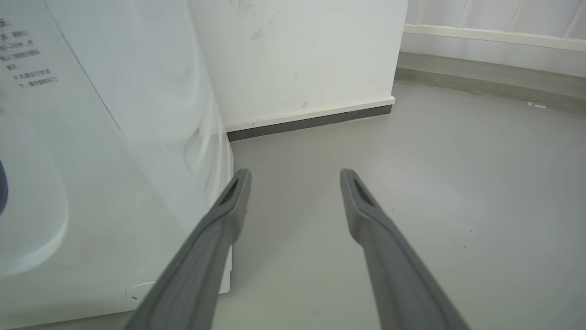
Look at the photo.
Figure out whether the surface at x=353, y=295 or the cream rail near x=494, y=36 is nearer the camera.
The surface at x=353, y=295 is nearer the lens.
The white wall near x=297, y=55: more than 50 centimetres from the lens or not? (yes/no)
yes
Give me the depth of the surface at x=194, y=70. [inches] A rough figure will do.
21 inches, roughly.
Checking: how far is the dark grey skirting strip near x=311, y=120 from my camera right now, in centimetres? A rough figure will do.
Roughly 94 centimetres.
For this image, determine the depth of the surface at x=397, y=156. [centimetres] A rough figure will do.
Maybe 79 centimetres.
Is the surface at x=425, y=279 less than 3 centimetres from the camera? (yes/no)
no
